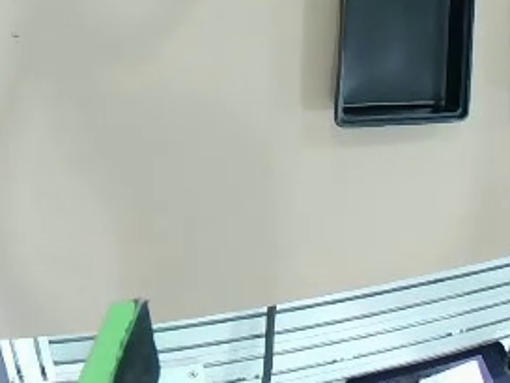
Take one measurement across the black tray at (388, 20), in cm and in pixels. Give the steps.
True size ≈ 12.7 cm
Endpoints: (340, 19), (471, 24)
Apparent size = √((471 − 340)² + (24 − 19)²) = 131 px
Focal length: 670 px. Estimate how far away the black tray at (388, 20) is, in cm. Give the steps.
Distance from the camera = focal length × true size ÷ apparent size = 670 × 12.7 ÷ 131 = 65.0 cm
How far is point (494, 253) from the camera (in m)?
0.724
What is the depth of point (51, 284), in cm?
55.6
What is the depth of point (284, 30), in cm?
59.3
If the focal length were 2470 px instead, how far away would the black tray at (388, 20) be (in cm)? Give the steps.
Distance from the camera = focal length × true size ÷ apparent size = 2470 × 12.7 ÷ 131 = 239.5 cm
